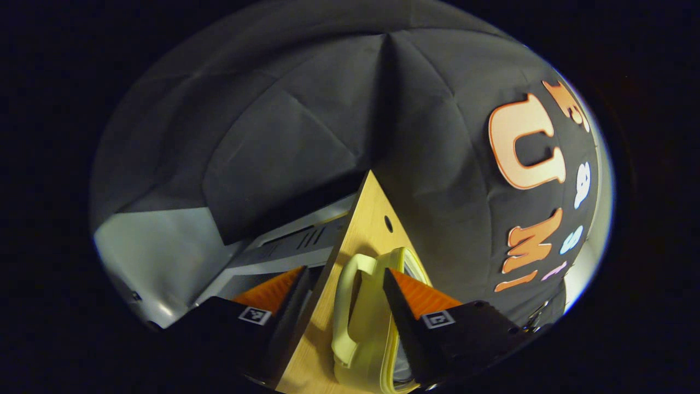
Is distance camera to the spot at pixel (447, 105) smaller than 20 cm?

No

depth of the spot at pixel (348, 193)

Approx. 57.1 cm

Say whether the spot at pixel (260, 152) sits closer to the lens than the spot at pixel (225, 220) does.

Yes

Depth to the spot at pixel (273, 316), please.

Approx. 6.6 cm

How far apart are the spot at pixel (348, 193) and the spot at pixel (290, 282) in real space, point to point?

Approx. 47.1 cm

